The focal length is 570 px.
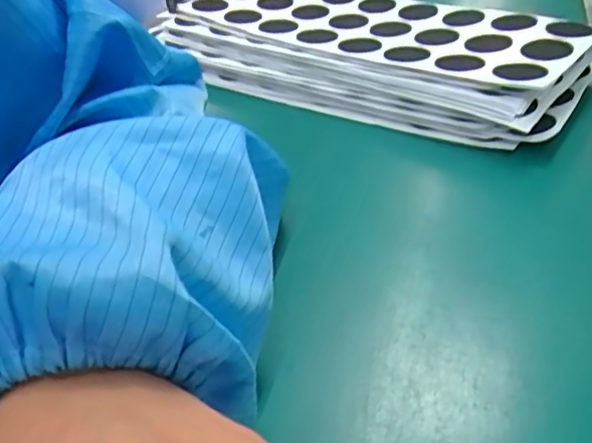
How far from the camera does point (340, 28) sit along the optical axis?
0.415 meters

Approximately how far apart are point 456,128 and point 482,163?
26 mm

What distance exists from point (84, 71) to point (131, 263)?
0.410 feet

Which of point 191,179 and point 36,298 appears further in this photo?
point 191,179

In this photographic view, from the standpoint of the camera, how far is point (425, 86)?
0.343 metres

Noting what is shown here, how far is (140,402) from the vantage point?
0.486 feet

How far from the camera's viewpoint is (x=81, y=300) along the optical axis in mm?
148

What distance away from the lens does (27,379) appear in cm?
15.3

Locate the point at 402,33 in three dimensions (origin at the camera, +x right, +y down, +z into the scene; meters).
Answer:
(0.076, -0.133, 0.403)

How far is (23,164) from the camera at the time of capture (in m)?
0.206

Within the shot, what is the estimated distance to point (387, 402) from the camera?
0.688 ft

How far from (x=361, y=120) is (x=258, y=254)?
18.6cm

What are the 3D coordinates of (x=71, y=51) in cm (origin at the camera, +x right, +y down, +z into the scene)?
(-9.5, -7.2, 24.3)

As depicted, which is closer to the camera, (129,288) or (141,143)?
(129,288)

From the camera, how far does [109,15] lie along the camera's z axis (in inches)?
9.59

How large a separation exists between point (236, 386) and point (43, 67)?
0.159 metres

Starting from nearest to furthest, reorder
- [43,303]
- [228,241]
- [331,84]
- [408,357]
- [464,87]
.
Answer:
[43,303], [228,241], [408,357], [464,87], [331,84]

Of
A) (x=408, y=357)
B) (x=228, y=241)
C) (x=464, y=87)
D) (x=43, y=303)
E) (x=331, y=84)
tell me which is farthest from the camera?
(x=331, y=84)

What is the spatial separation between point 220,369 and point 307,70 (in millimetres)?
261

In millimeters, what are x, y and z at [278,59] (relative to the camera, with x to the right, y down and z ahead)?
(-12, -114, 403)

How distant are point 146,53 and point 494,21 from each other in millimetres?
249

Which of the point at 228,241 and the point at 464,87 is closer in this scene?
the point at 228,241

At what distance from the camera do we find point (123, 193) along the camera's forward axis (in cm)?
18.1
